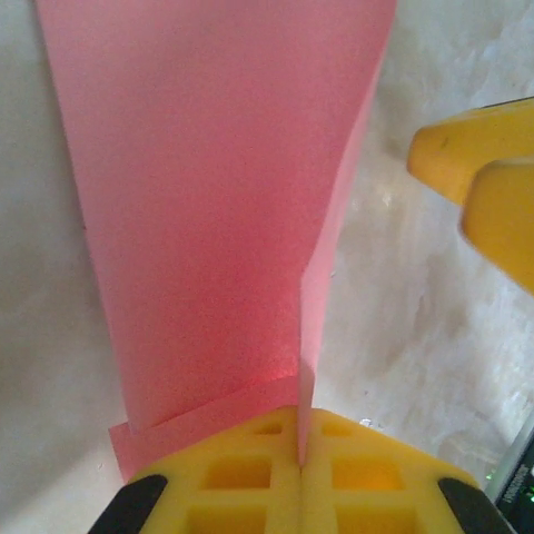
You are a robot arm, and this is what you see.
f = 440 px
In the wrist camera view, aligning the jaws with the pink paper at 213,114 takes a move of 21 mm to the left and 60 mm up.
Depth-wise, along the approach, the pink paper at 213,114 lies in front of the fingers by 37 mm.
